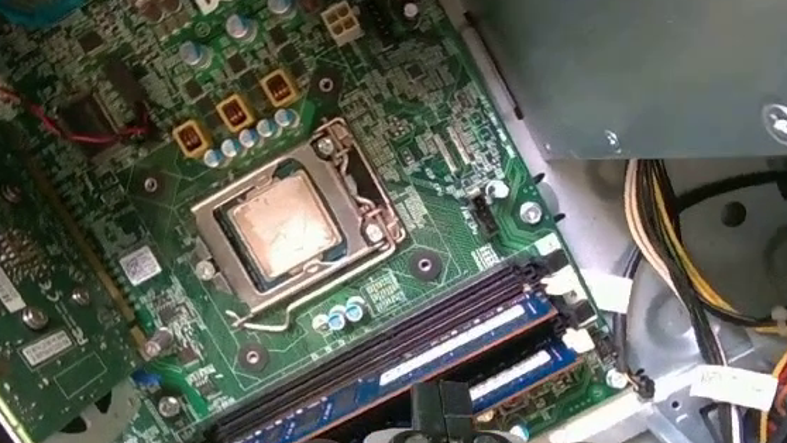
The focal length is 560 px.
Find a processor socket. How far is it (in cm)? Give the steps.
Location: (295, 227)
Edges: (217, 268), (376, 179)
Span in pixels = sqrt((376 - 217)^2 + (268 - 179)^2) = 182 px
Physical span ≈ 6.7 cm
Depth = focal length * physical span / span in pixels = 560 * 6.7 / 182 = 20.6 cm
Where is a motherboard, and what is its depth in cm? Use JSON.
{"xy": [232, 160], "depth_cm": 20.3}
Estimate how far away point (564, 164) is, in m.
0.213
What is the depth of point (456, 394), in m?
0.152
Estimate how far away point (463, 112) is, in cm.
20.2
